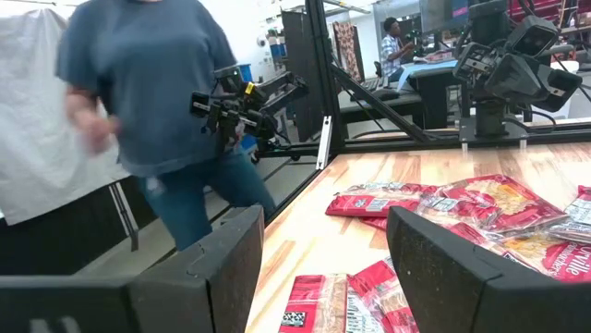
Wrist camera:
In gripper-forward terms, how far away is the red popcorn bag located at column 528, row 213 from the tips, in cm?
That'd be 23.9 cm.
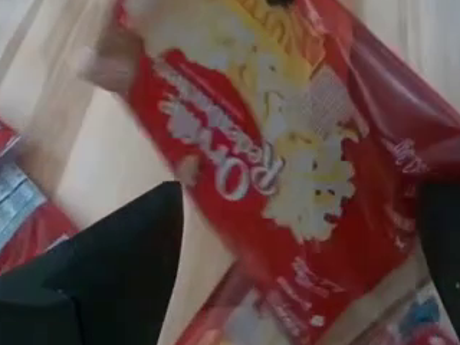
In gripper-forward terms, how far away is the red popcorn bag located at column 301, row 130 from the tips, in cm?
That'd be 2.3 cm.
